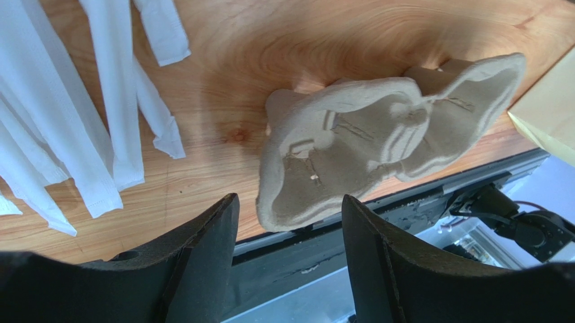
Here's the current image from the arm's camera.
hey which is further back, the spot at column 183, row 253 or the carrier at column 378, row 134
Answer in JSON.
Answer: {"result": "carrier at column 378, row 134"}
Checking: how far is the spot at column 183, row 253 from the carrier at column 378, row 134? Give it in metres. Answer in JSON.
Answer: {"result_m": 0.143}
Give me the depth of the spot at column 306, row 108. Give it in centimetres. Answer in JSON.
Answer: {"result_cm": 12.2}
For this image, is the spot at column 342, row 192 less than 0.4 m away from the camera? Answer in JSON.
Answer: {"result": true}
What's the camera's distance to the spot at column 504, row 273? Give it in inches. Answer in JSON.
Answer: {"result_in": 1.6}
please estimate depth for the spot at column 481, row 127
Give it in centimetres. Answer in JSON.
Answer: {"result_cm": 24.0}
